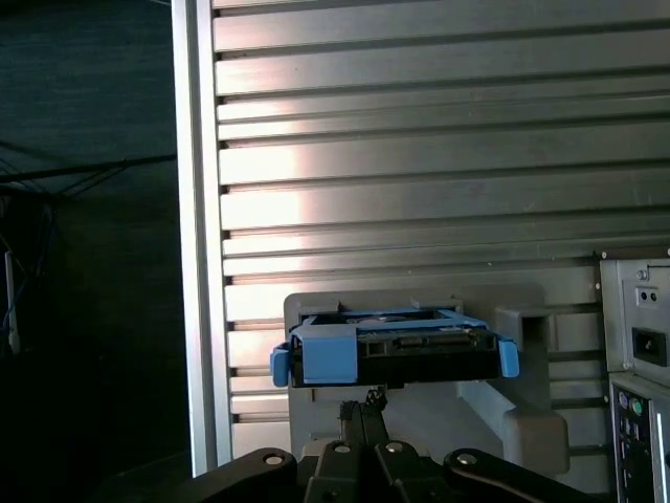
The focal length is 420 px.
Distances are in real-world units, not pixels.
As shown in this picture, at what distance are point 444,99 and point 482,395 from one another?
0.241 m

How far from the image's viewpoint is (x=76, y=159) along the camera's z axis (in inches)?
47.17

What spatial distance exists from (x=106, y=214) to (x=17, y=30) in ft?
2.032

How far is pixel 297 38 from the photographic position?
0.360 m

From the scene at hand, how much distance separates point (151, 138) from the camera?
1184 millimetres

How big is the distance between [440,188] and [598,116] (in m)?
0.148

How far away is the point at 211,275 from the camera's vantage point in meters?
0.359

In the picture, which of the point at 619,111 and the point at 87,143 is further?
the point at 87,143

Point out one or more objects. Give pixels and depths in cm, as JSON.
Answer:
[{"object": "disk", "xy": [393, 351], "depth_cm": 19.9}]

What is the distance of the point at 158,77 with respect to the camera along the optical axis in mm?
1186

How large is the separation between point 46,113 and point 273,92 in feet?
3.925

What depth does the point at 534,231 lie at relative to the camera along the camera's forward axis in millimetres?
350

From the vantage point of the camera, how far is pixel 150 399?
3.815 feet

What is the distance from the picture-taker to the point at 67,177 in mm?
1182

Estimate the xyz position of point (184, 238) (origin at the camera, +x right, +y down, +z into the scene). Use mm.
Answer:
(-131, -15, 360)

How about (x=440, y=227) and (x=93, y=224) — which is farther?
(x=93, y=224)

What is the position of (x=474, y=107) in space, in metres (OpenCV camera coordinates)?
(0.120, -0.127, 0.353)

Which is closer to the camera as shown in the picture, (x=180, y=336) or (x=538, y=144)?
(x=538, y=144)
